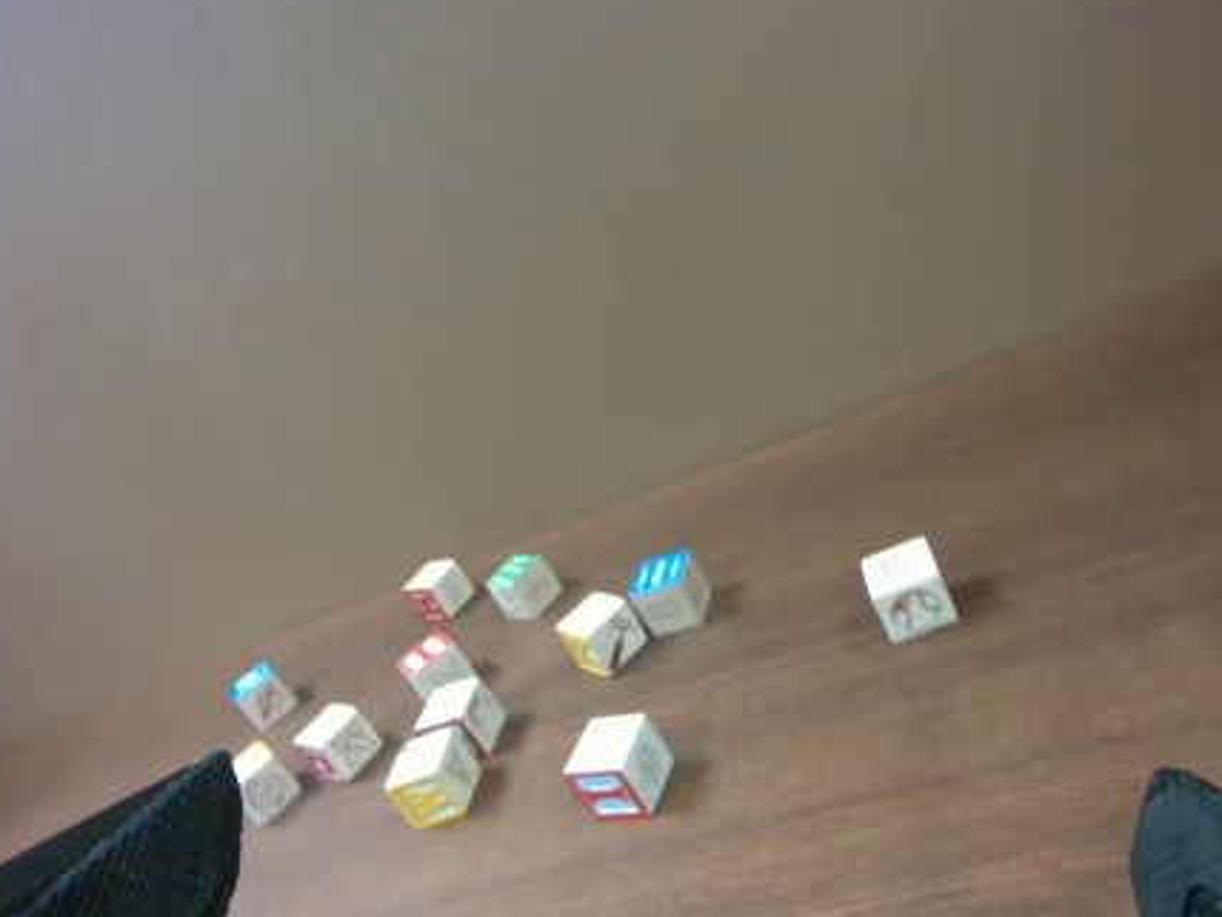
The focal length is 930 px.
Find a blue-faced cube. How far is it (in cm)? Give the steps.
Position in the image: (669, 589)
Opposite edges: (652, 557), (686, 626)
Size in the image = √((686 - 652)² + (626 - 557)²) = 77 px
Actual size ≈ 4.0 cm
Distance from the camera = focal length · actual size / size in the image = 930 · 4.0 / 77 = 48.3 cm
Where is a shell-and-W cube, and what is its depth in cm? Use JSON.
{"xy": [521, 587], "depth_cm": 56.9}
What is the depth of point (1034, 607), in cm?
37.8
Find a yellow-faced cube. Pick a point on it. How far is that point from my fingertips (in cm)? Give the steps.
Where the fingertips would meet: pixel (685, 812), depth ≈ 9.5 cm
Yellow-faced cube: pixel (432, 778), depth ≈ 42.3 cm
Ahead = object depth - fingertip depth = 42.3 - 9.5 = 32.8 cm
Right of the fingertips ≈ -11.7 cm
Down from the fingertips ≈ 10.6 cm
Distance = √(ahead² + right² + down²) = √(32.8² + (-11.7)² + 10.6²) = 36.4 cm
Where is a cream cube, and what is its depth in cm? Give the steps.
Position in the image: (909, 589)
Opposite edges: (892, 550), (925, 632)
Size in the image = √((925 - 892)² + (632 - 550)²) = 88 px
Actual size ≈ 3.7 cm
Distance from the camera = focal length · actual size / size in the image = 930 · 3.7 / 88 = 39.1 cm
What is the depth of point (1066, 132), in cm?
53.7
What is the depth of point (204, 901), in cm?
8.8
